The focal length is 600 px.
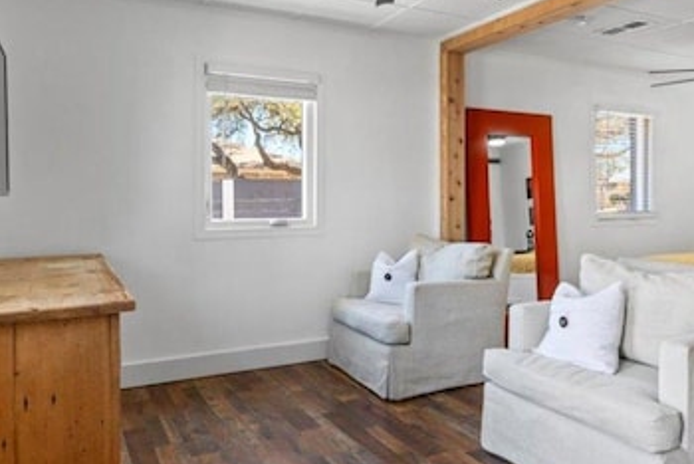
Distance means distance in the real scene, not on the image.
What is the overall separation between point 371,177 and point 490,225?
124 cm

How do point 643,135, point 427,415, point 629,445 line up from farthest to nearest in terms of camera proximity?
point 643,135
point 427,415
point 629,445

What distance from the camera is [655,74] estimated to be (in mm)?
6162

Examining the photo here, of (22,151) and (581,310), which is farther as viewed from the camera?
(22,151)

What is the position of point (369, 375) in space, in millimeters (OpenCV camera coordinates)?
(155, 924, 4015)

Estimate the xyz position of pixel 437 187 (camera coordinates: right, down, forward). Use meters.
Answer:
(0.78, -0.40, 5.12)

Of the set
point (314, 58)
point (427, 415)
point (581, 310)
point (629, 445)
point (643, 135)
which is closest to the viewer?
point (629, 445)

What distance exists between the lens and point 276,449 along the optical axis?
3.18 m

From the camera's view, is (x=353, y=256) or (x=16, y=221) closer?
(x=16, y=221)

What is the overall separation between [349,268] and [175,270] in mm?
1356

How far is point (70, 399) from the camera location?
7.18ft

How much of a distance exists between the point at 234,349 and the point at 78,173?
162 centimetres

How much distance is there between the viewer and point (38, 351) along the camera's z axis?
214cm

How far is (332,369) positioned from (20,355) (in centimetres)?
263

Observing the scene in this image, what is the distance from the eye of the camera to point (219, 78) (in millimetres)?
4265

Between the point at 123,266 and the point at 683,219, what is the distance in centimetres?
582

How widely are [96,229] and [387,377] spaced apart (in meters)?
2.11

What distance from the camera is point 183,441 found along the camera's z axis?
129 inches

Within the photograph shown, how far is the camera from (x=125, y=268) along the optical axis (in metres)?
4.10

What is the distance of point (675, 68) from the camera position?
594 centimetres

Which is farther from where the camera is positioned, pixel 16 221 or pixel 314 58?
pixel 314 58

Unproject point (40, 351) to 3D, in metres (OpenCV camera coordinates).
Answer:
(-1.05, 0.40, 2.14)

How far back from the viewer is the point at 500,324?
4.18 m
